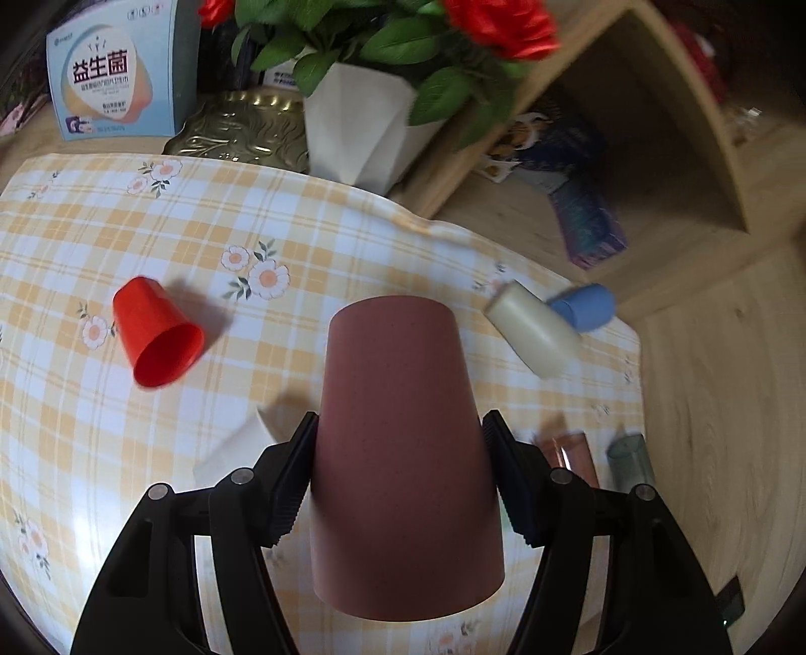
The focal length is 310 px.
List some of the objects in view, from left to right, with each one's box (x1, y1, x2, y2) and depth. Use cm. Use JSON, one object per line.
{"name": "red plastic cup", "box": [113, 276, 205, 388], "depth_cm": 17.8}
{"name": "gold decorative tray", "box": [164, 89, 308, 173], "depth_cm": 33.5}
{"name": "white flower pot", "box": [304, 63, 444, 195], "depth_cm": 24.0}
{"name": "beige cup", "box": [484, 280, 581, 378], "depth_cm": 30.3}
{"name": "red plastic cup", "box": [537, 431, 599, 488], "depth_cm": 26.5}
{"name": "blue cup", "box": [547, 284, 616, 333], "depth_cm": 36.3}
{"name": "purple box", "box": [549, 175, 627, 270], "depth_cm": 48.0}

